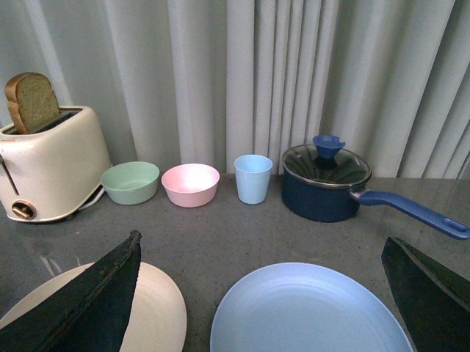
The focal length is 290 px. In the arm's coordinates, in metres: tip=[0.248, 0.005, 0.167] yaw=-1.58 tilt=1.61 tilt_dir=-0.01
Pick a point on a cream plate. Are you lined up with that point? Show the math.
Cream plate: at (157, 322)
Spot straight below the gripper: below the picture
Error right in the picture ≈ -0.111 m
Error up in the picture ≈ 0.154 m
Picture right, in the arm's axes = (cos(yaw), sin(yaw)) = (cos(-1.58), sin(-1.58)) = (-0.009, -1.000)
Picture up, in the arm's axes = (-sin(yaw), cos(yaw)) = (1.000, -0.009)
Move = error right × picture right + error up × picture up = -0.111 × (-0.009, -1.000) + 0.154 × (1.000, -0.009) = (0.155, 0.110) m
Goal = tip + move = (0.248, 0.005) + (0.155, 0.110) = (0.403, 0.115) m
Length of the move = √(0.155² + 0.110²) = 0.190 m
Lined up (within 0.02 m)? 0.190 ≥ 0.02, so no
